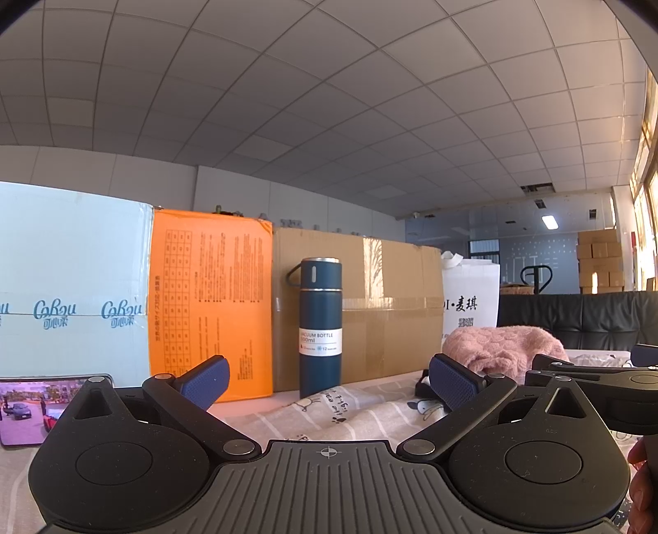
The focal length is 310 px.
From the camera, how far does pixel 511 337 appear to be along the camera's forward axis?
1.287 ft

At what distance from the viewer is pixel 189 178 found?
3500mm

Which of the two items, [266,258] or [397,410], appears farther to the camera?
[266,258]

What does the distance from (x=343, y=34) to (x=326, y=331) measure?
6.505ft

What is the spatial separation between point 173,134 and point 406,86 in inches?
93.48

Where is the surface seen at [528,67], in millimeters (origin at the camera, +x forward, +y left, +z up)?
(1458, -1440, 1571)

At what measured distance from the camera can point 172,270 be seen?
1.236ft

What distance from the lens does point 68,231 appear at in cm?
23.3

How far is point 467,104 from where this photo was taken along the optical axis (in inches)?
84.01

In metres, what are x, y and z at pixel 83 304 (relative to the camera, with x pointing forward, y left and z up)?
(0.246, 0.259, -0.023)

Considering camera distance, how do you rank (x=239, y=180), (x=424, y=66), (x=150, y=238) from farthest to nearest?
(x=239, y=180), (x=424, y=66), (x=150, y=238)

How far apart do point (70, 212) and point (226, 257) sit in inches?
9.06

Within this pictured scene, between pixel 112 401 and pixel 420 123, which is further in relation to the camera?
pixel 420 123

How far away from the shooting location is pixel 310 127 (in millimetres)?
2782

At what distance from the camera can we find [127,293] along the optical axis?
0.291 metres

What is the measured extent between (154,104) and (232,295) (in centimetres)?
272.9

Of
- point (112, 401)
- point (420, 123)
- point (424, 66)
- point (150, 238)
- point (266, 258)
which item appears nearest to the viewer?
point (112, 401)

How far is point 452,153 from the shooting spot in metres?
3.105

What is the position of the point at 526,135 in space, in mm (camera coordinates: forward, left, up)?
(2406, -2005, 1508)

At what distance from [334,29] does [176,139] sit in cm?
216.6

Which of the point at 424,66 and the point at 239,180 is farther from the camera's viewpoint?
the point at 239,180

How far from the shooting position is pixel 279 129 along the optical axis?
279.1cm

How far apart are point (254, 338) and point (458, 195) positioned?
4.732 metres
